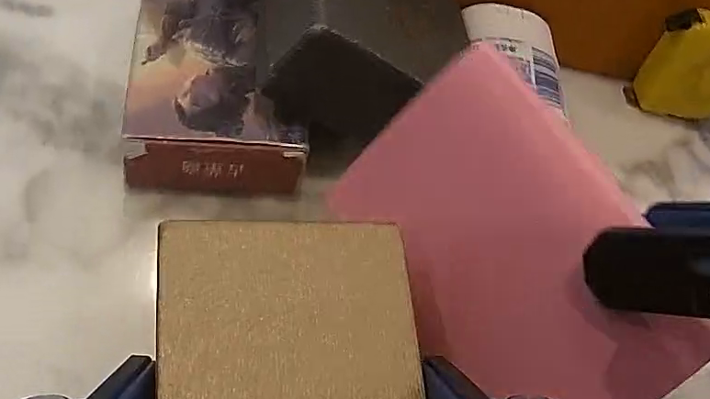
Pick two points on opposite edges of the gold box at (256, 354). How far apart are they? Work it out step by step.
Actual size ~ 5.6 cm
Edge pixels: (156, 356), (420, 352)
Size in the image = sqrt((420 - 156)**2 + (356 - 352)**2) = 264 px
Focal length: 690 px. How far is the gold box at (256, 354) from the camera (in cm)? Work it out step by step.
Depth = focal length * actual size / size in the image = 690 * 5.6 / 264 = 14.6 cm
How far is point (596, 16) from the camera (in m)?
0.26
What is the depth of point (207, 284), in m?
0.15
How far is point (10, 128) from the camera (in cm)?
22.6
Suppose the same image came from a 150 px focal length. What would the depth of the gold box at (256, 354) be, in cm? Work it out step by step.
Depth = focal length * actual size / size in the image = 150 * 5.6 / 264 = 3.2 cm
